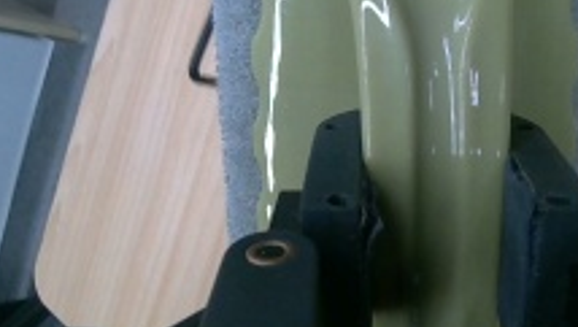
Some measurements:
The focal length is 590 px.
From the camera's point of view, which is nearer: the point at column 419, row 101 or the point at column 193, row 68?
the point at column 419, row 101
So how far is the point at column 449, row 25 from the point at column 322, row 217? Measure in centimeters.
~3.4 centimeters
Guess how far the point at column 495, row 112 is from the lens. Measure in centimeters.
~8.3 centimeters
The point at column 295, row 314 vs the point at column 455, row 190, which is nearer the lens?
the point at column 295, row 314
